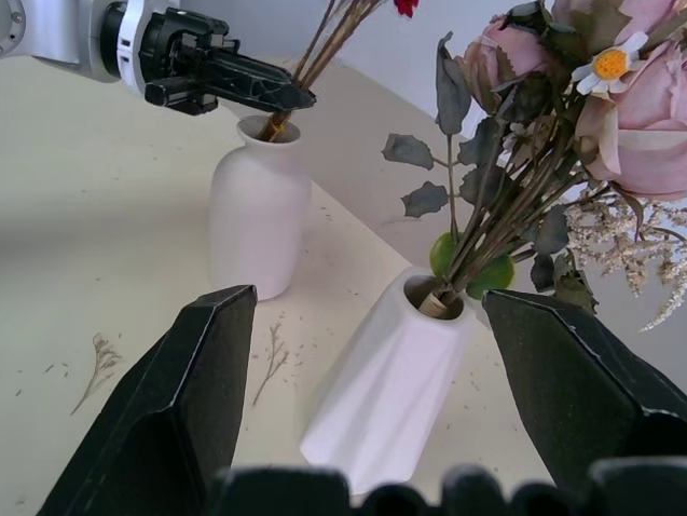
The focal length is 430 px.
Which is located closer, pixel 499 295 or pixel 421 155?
pixel 499 295

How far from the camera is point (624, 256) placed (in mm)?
164

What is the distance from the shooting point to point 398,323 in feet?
0.65

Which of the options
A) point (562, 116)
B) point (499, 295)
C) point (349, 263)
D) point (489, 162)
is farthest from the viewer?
point (349, 263)

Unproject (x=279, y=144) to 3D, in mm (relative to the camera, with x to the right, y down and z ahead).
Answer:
(-42, -75, 282)

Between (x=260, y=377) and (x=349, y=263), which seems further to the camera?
(x=349, y=263)

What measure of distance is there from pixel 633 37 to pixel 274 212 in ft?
0.74

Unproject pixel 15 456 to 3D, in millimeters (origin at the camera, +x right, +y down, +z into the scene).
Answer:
(-182, 110, 232)

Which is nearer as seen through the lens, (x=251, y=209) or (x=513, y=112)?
(x=513, y=112)

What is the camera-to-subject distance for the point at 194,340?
0.07m

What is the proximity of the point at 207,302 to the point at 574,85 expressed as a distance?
5.28 inches

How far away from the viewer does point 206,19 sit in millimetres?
256

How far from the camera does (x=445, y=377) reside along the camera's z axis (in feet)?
0.70

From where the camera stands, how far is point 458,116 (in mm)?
183

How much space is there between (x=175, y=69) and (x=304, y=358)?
22.1cm

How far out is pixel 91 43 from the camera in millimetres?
243

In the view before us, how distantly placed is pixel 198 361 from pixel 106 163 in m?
0.47

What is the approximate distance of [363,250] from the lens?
0.46 m

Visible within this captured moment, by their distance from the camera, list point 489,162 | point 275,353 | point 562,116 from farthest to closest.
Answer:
point 275,353 > point 489,162 > point 562,116

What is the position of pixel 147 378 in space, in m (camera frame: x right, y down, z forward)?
(-0.029, 0.018, 0.063)

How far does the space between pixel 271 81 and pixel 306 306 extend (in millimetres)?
194

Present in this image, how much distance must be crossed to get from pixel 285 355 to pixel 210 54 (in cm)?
21.6

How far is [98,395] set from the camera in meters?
0.27
